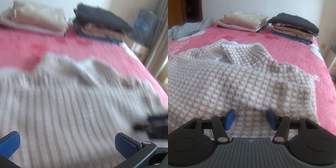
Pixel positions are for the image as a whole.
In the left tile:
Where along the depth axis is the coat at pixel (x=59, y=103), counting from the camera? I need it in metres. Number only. 0.276
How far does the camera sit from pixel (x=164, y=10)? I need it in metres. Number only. 1.353
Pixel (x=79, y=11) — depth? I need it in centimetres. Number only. 68.4
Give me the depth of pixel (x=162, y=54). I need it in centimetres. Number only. 149.3
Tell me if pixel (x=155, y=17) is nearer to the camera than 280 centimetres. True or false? True
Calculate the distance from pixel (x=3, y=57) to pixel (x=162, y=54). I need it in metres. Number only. 1.605
